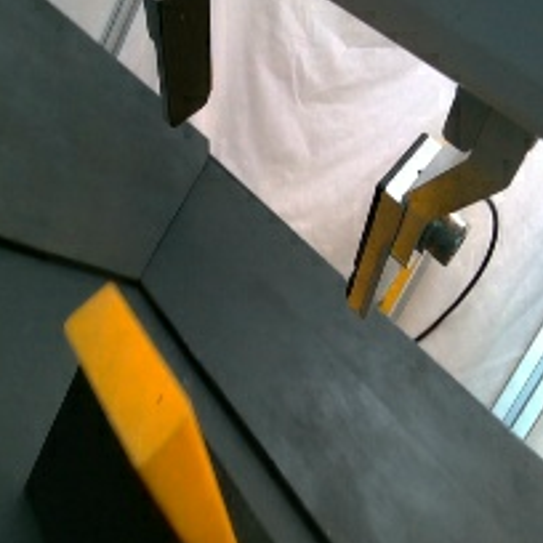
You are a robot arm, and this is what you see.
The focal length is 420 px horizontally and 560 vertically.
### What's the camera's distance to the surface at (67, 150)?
42 cm

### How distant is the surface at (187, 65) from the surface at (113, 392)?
9 cm

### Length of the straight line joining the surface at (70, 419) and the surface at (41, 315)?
16 cm

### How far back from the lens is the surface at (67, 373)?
29 cm

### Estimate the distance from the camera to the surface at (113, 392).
13 cm

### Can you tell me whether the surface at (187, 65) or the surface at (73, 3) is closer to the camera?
The surface at (187, 65)

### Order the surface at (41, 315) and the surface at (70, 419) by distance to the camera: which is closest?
The surface at (70, 419)

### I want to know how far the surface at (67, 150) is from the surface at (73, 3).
66 cm

